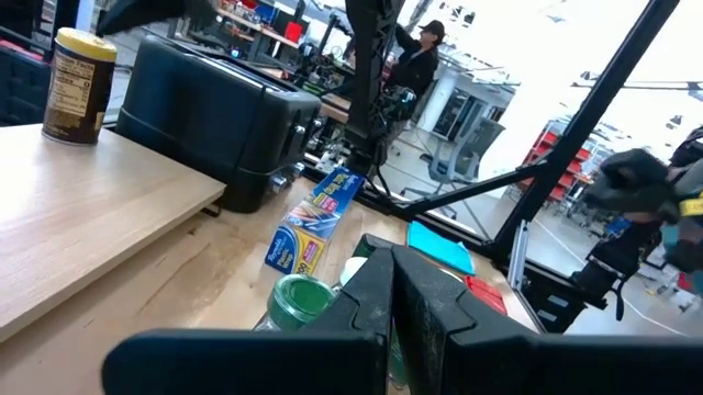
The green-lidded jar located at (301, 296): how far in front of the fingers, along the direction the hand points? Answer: Around 86 millimeters to go.
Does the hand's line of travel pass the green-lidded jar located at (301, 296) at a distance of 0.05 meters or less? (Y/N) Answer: N.
